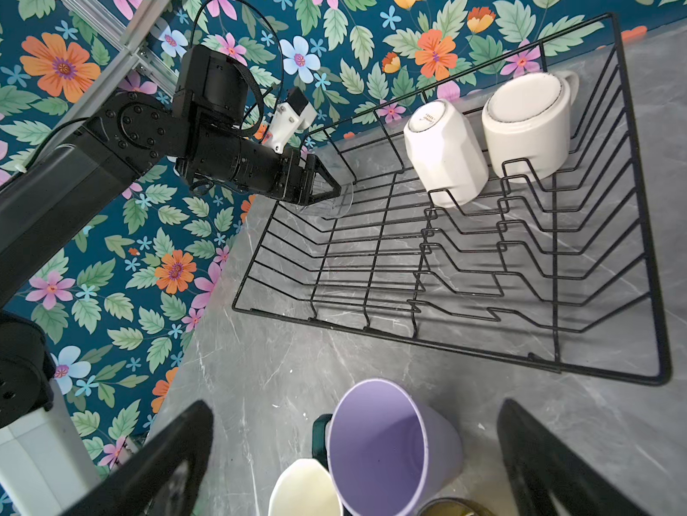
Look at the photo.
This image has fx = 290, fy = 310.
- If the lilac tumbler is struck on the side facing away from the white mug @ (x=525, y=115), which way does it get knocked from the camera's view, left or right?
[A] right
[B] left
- A
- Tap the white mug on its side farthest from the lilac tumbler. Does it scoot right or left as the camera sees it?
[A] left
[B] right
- A
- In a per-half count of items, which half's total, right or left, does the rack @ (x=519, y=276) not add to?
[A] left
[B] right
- A
